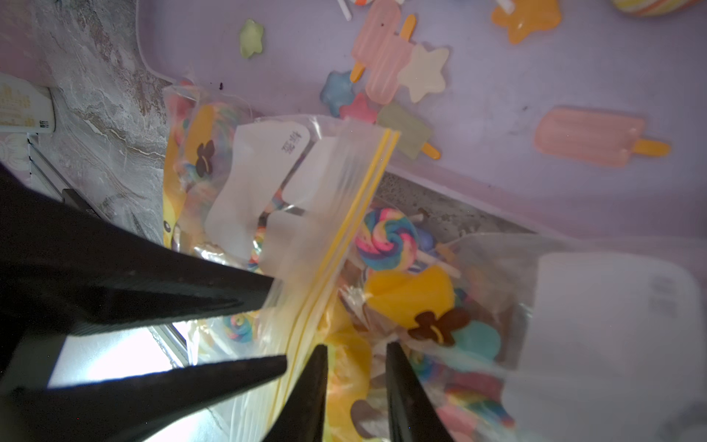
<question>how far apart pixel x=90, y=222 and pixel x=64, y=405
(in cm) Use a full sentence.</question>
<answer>From pixel x=90, y=222 to pixel x=64, y=405 it is 3.6 cm.</answer>
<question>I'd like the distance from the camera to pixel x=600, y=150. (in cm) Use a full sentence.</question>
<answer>Along the camera's viewing axis, pixel x=600, y=150 is 8.6 cm out.</answer>
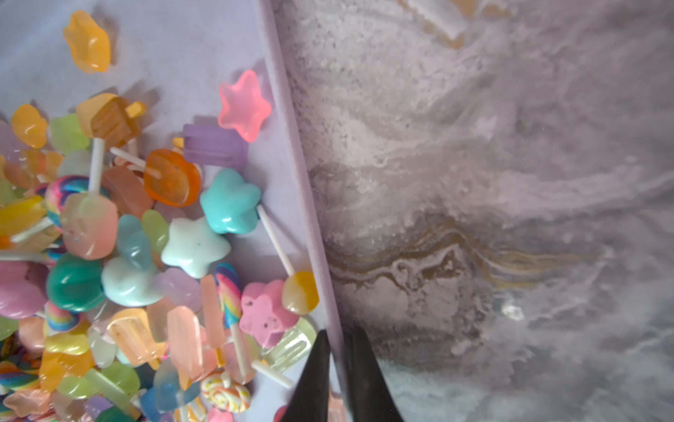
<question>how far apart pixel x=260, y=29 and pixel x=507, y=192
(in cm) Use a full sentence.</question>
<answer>From pixel x=260, y=29 to pixel x=507, y=192 it is 9.0 cm.</answer>
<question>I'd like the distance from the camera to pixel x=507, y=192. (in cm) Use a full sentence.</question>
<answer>Along the camera's viewing axis, pixel x=507, y=192 is 7.0 cm out.</answer>
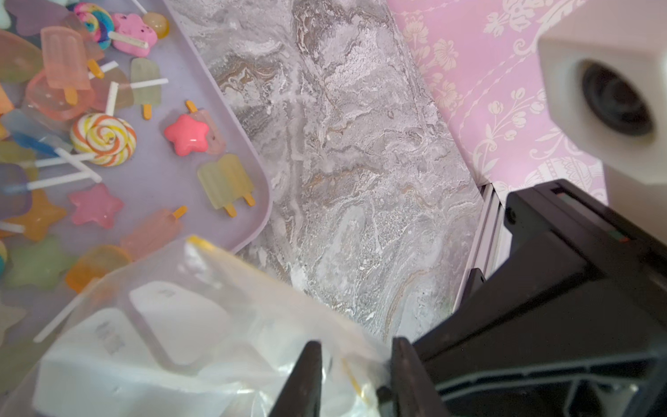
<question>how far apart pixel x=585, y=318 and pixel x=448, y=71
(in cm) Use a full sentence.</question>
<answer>From pixel x=585, y=318 to pixel x=448, y=71 it is 51.0 cm.</answer>
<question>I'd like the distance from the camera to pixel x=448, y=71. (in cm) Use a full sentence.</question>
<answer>Along the camera's viewing axis, pixel x=448, y=71 is 50.1 cm out.</answer>
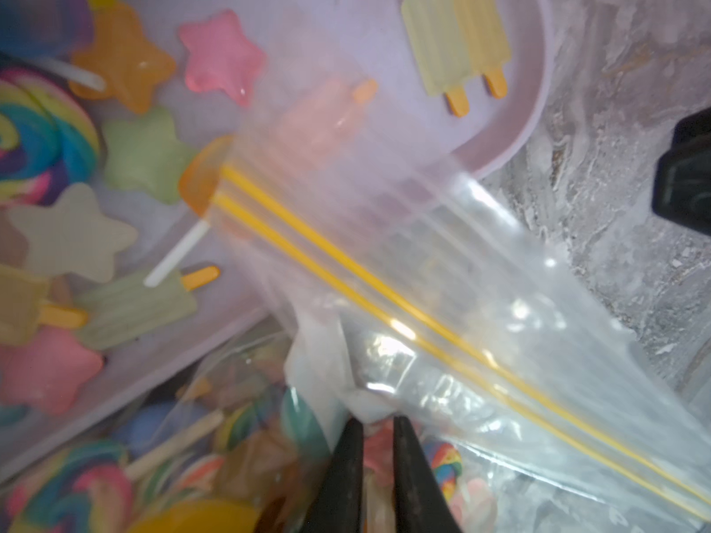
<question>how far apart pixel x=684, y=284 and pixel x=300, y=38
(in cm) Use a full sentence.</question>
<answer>From pixel x=684, y=284 to pixel x=300, y=38 it is 18.8 cm.</answer>
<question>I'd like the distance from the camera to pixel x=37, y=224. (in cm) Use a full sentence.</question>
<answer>Along the camera's viewing axis, pixel x=37, y=224 is 7.2 cm out.</answer>
